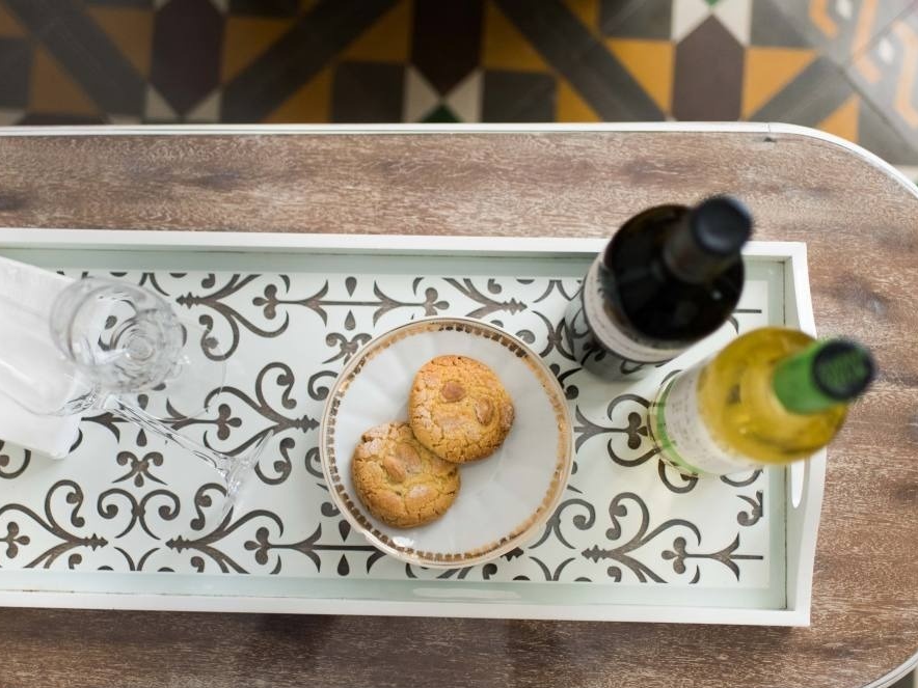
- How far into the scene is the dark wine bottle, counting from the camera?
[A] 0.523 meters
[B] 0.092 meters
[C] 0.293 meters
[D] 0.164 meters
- [A]
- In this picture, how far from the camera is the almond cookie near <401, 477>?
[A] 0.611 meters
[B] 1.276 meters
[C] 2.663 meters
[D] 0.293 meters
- [A]
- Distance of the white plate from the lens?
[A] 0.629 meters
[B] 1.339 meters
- [A]
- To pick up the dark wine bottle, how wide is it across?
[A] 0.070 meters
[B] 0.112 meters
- [A]
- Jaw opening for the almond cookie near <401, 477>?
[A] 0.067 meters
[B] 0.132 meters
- [A]
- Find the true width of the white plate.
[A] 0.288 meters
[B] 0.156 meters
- [B]
